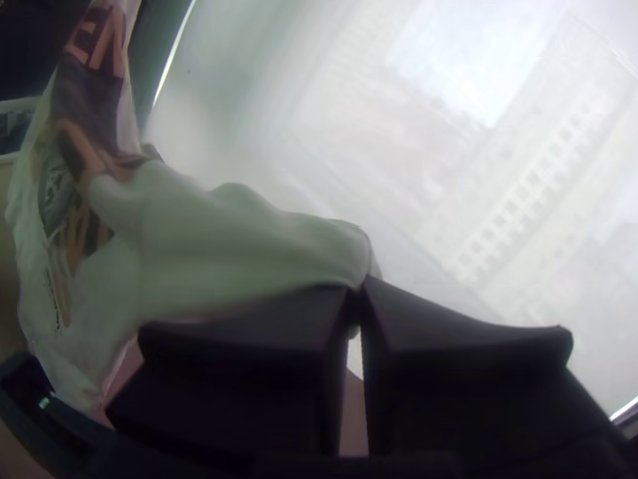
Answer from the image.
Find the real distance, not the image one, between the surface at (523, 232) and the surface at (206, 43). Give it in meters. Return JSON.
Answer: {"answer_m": 1.045}
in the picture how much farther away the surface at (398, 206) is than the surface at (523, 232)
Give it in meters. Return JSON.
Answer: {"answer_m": 0.132}
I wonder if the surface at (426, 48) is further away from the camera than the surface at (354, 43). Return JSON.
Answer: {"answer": false}
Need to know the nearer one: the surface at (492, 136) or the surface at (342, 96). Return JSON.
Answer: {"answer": "surface at (492, 136)"}
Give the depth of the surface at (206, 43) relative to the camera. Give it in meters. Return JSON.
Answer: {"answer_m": 0.797}
